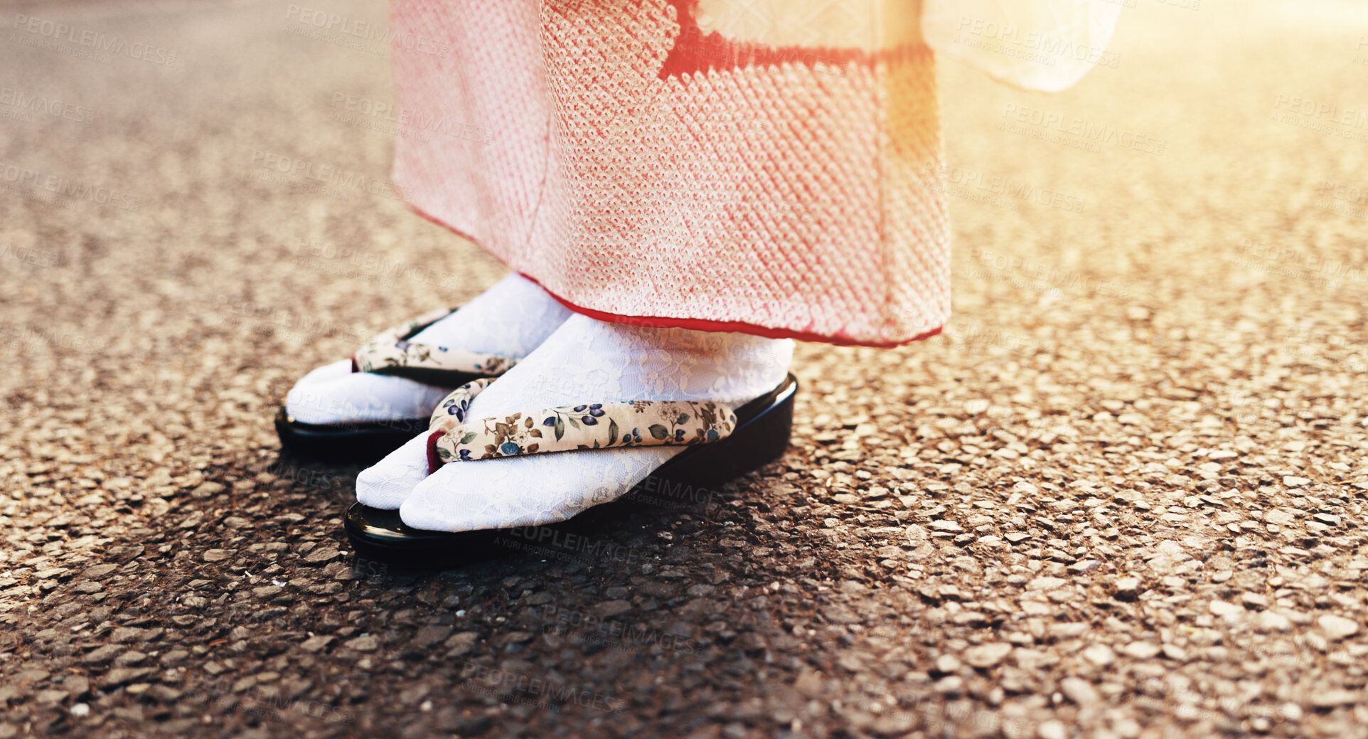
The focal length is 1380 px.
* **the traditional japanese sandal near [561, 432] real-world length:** 21.2 cm.
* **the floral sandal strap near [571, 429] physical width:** 2.0 cm.
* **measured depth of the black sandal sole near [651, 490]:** 67.2 cm.
